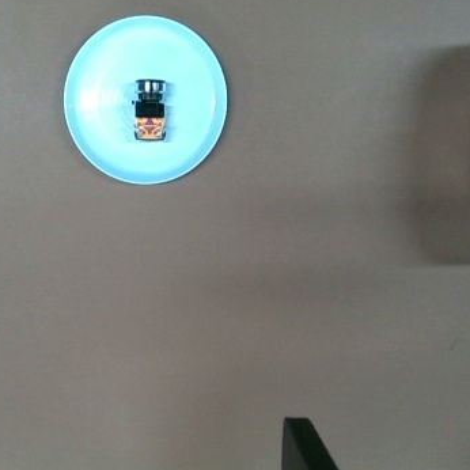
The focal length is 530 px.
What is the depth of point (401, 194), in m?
0.636
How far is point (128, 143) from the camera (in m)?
0.625
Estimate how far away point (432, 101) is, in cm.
61.3
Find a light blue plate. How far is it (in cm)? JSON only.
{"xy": [143, 45], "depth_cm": 60.0}
